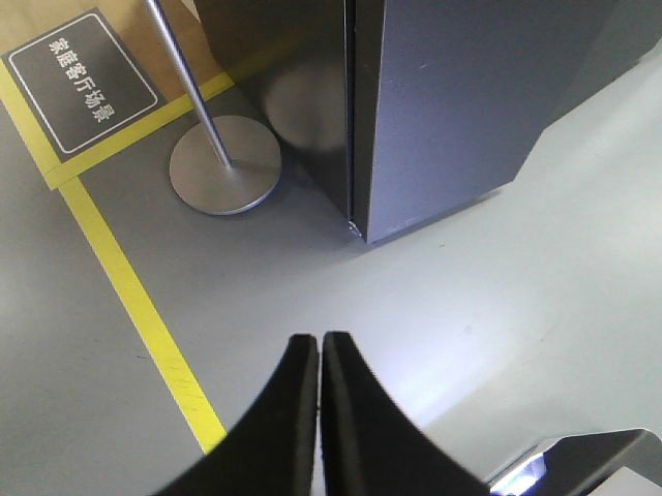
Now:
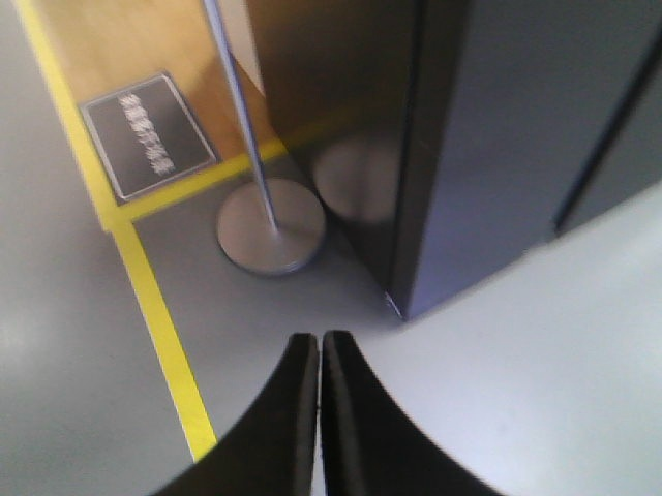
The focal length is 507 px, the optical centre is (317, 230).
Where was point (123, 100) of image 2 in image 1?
[52, 46]
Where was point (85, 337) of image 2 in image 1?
[49, 298]
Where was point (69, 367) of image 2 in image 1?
[38, 329]
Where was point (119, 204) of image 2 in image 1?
[63, 160]
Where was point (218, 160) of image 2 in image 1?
[163, 102]
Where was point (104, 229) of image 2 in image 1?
[51, 189]
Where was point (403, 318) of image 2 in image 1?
[367, 242]
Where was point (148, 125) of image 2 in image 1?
[82, 71]
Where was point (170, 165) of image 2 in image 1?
[112, 113]
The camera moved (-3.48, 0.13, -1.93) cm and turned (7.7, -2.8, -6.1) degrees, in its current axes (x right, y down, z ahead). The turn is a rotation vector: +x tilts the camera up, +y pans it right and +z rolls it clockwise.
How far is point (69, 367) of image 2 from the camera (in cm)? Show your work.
In image 1: (38, 329)
Lens distortion: small
Without the rotation = (38, 329) rotated by (-7.7, 2.8, 6.1) degrees = (49, 369)
Shift in x = 49 - 69 = -20 px
Pixels from centre = 49 - 317 = -268 px
Depth = (focal length * move right - pixels from centre * move ahead) / shift = (507 * (-3.48) - (-268) * (-1.93)) / (-20) = (-1764.36 - 517.24) / (-20) = -2281.6 / (-20) = 114.1 cm
